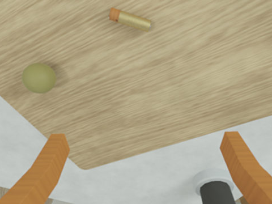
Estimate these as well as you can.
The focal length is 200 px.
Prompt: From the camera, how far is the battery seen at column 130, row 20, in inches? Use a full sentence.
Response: The battery seen at column 130, row 20 has a depth from the camera of 9.1 in.

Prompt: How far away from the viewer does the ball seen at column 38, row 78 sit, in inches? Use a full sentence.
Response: Seen from the camera, the ball seen at column 38, row 78 lies at a depth of 10.2 in.

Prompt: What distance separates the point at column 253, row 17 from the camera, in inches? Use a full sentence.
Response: Along the camera's viewing axis, the point at column 253, row 17 is 9.3 in out.

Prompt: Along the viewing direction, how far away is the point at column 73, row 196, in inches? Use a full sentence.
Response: In this image, the depth of the point at column 73, row 196 is roughly 20.4 in.

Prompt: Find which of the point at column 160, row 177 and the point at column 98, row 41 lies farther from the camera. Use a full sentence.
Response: As for the point at column 160, row 177 and the point at column 98, row 41, the farther away is the point at column 160, row 177.

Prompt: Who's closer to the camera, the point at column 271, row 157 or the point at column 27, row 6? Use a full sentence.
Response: Measured from the camera, the closer of the point at column 271, row 157 and the point at column 27, row 6 is the point at column 27, row 6.

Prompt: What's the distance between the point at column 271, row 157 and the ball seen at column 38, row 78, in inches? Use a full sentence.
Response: From the point at column 271, row 157 to the ball seen at column 38, row 78 it is 17.8 in.

